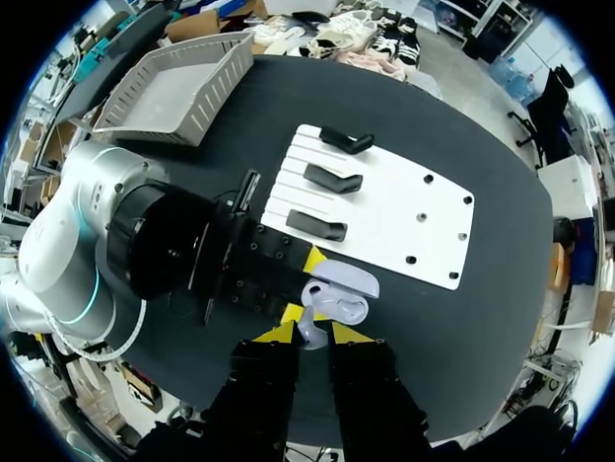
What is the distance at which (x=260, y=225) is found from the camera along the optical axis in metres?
0.148

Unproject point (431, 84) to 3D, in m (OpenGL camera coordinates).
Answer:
(0.927, 1.150, -1.089)

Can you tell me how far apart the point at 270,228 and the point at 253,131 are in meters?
0.211

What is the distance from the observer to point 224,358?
251 millimetres

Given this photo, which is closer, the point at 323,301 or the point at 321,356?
the point at 323,301

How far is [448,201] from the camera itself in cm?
25.7

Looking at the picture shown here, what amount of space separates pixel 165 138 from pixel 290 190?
238mm

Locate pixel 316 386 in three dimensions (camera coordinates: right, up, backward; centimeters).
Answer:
(1.2, -22.8, -24.5)

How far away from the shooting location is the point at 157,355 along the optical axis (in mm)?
253

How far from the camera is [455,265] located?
247mm

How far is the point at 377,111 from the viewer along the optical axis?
286 mm

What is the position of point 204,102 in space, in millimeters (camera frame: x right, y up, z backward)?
(-156, 197, -243)

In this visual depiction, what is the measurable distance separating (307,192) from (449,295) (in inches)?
10.27

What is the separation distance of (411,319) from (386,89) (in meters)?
0.384

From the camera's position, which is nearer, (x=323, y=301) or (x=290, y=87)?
(x=323, y=301)

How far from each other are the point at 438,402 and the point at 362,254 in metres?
0.336

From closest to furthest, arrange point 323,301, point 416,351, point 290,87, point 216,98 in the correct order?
point 323,301 → point 416,351 → point 216,98 → point 290,87

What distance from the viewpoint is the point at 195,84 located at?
0.213 m

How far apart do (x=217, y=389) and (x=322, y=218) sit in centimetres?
32.2

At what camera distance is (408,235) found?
25.4 cm

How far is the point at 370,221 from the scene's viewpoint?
25.8 cm

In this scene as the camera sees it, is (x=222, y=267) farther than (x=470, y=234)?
No

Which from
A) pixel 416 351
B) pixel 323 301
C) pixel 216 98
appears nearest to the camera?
pixel 323 301
